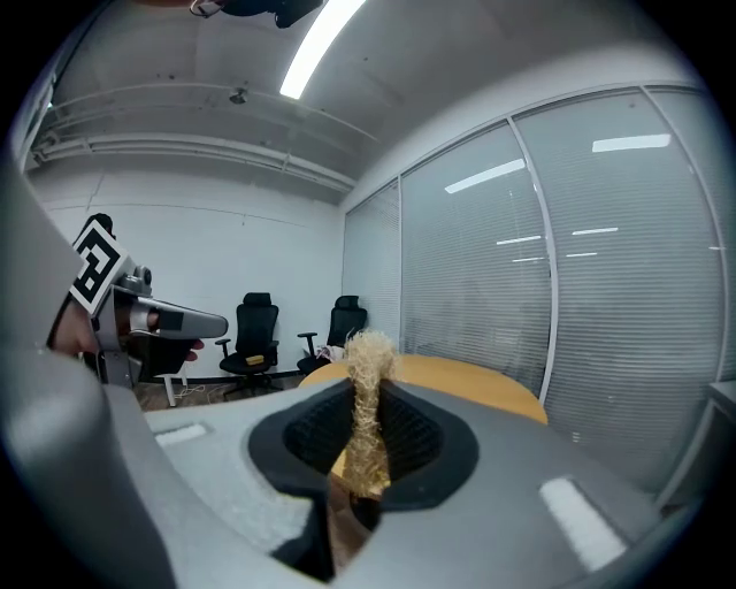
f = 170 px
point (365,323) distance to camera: 1.96 m
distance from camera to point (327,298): 2.44 m
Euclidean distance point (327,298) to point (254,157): 2.08 m
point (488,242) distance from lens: 0.95 m
